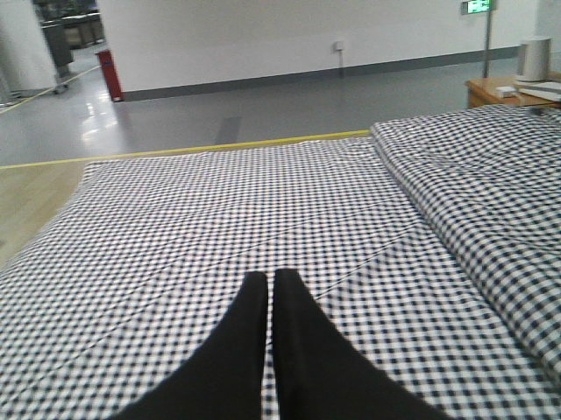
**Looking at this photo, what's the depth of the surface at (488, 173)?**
102 cm

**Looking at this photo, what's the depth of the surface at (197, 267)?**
89 cm

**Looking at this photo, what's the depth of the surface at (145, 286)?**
85 cm

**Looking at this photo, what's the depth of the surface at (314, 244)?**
94 cm

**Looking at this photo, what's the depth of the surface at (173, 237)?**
100 cm

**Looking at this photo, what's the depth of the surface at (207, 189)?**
131 cm

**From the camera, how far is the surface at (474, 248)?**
78 cm

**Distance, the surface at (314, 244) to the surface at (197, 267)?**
25 cm

